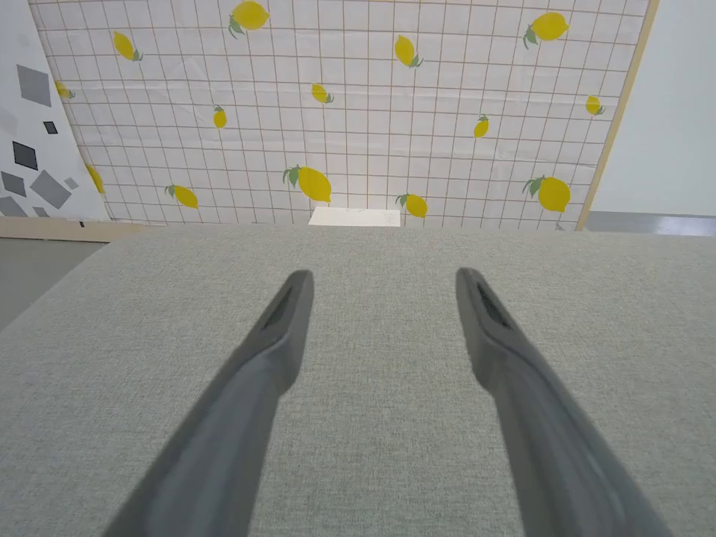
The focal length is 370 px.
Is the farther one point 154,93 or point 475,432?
point 154,93

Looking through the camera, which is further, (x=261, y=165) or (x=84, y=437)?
(x=261, y=165)

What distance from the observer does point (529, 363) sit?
7.1 centimetres

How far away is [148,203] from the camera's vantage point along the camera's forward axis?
0.973m

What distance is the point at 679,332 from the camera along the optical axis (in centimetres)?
25.5

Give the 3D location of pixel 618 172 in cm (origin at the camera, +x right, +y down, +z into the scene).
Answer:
(71.2, -26.2, 95.3)

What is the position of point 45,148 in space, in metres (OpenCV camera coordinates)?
(-0.777, -0.298, 0.899)

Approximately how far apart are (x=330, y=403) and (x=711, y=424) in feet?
0.723

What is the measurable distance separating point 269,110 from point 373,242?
0.580 metres

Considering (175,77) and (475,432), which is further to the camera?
(175,77)

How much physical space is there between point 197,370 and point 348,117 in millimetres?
693

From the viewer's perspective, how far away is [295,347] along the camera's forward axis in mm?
91

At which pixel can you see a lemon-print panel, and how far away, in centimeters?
(356, 112), 79.6 centimeters

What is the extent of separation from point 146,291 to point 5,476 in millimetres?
157

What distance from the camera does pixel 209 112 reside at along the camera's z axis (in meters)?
0.823

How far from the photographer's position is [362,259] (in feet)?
1.142

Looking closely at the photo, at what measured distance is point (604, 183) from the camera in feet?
3.194

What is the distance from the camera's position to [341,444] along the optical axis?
20.0 cm

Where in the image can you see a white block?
(354, 216)
